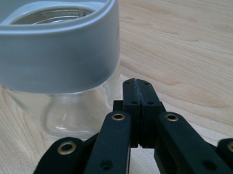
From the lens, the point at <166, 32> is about 9.8 inches away.
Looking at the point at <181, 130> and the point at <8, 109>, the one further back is the point at <8, 109>.
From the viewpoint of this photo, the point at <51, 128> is 5.7 inches away.
